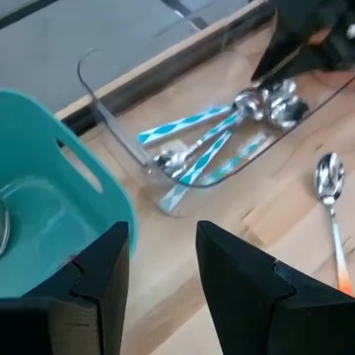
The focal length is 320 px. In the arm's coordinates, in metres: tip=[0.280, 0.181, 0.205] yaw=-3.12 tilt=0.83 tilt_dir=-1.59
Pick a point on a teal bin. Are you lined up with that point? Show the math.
Teal bin: at (29, 148)
Going straight down, the gripper lands at: (138, 305)
Gap right in the picture ≈ -0.104 m
Gap up in the picture ≈ 0.133 m
Picture right, in the arm's axes = (cos(yaw), sin(yaw)) = (cos(-3.12), sin(-3.12)) = (-1.000, -0.022)
Picture up, in the arm's axes = (-sin(yaw), cos(yaw)) = (0.022, -1.000)
Move = gap right × picture right + gap up × picture up = -0.104 × (-1.000, -0.022) + 0.133 × (0.022, -1.000) = (0.107, -0.131) m
Goal = tip + move = (0.280, 0.181) + (0.107, -0.131) = (0.387, 0.050) m
Length of the move = √(0.107² + (-0.131)²) = 0.169 m
Lined up (within 0.02 m)? 0.169 ≥ 0.02, so no
